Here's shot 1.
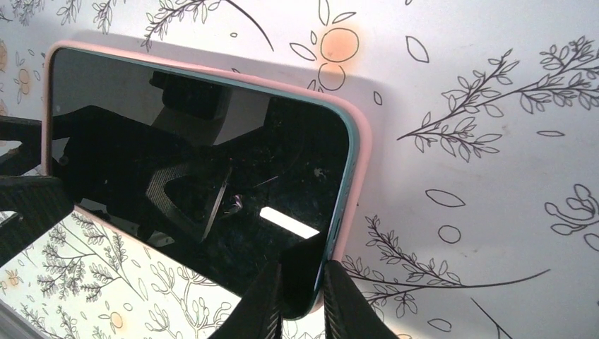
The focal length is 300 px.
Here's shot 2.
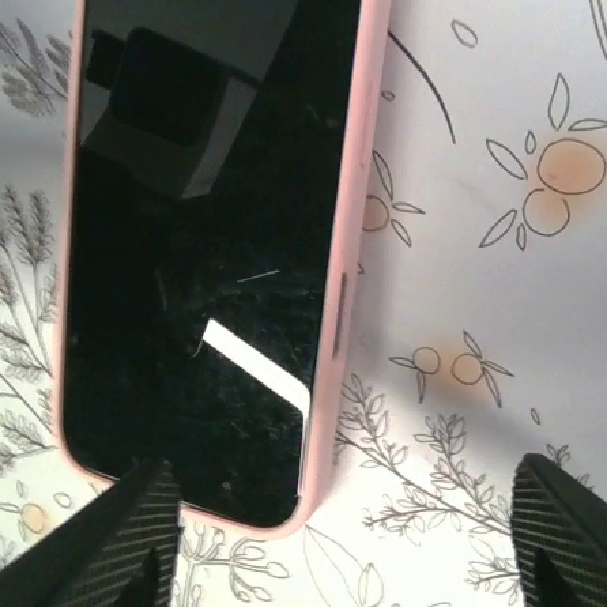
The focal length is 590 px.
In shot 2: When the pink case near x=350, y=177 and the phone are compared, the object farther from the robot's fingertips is the phone.
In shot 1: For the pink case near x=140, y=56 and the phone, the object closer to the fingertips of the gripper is the phone.
